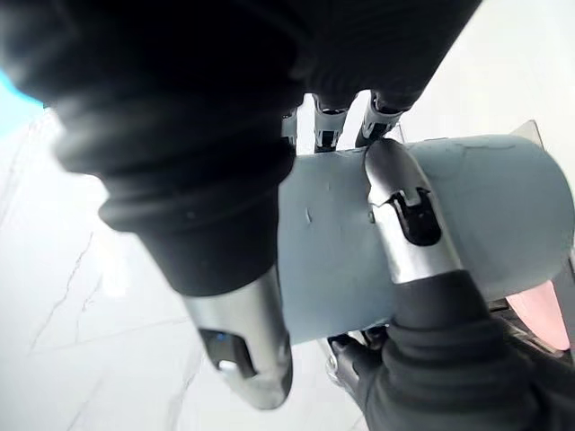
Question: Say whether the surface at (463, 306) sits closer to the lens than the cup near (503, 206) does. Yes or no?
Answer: yes

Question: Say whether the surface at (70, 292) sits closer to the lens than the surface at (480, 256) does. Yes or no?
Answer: no

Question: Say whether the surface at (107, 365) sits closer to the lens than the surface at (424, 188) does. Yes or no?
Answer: no

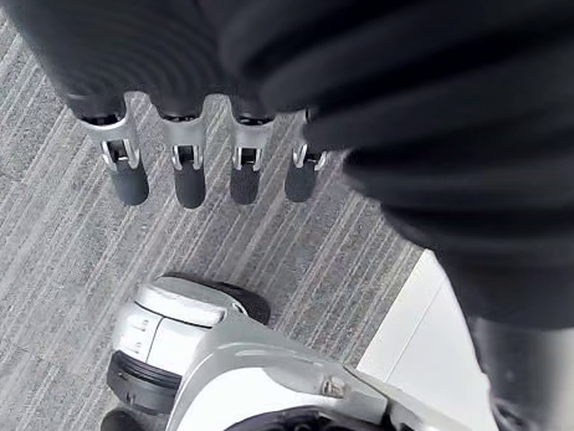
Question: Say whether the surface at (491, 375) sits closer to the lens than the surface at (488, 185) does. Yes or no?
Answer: no

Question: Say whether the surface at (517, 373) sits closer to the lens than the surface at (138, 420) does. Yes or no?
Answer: yes

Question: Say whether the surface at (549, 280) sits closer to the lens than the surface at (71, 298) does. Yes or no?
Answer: yes

